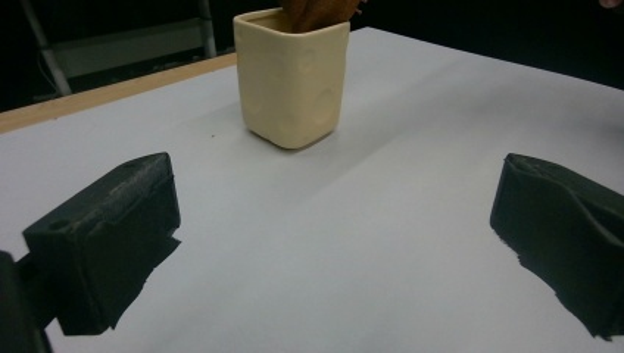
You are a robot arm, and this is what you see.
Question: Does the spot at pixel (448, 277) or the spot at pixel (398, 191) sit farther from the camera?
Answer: The spot at pixel (398, 191).

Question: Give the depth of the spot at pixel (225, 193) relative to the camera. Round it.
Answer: 26 centimeters.

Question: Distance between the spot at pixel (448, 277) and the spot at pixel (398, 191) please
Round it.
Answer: 9 centimeters.

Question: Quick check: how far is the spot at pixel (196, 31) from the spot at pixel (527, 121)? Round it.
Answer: 173 centimeters.

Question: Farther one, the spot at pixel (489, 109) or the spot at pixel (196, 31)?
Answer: The spot at pixel (196, 31).

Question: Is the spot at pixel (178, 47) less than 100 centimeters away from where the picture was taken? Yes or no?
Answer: No.

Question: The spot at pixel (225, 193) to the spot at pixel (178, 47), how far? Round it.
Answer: 170 centimeters.

